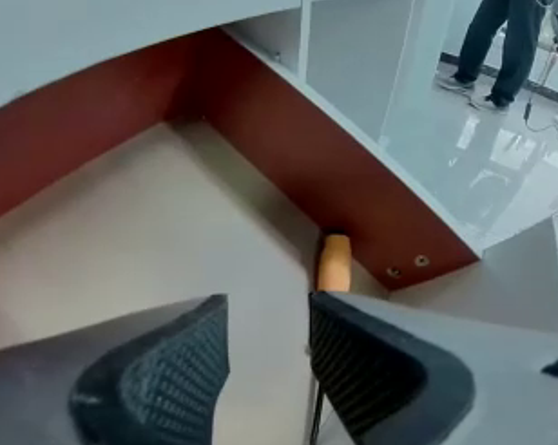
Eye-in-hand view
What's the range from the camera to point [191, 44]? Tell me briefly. The depth is 19.0 centimeters.
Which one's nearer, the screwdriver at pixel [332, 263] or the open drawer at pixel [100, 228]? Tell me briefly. Should be the open drawer.
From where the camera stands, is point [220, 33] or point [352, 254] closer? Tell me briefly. Point [220, 33] is closer.
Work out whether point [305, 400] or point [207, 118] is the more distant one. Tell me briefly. Point [207, 118], by depth.
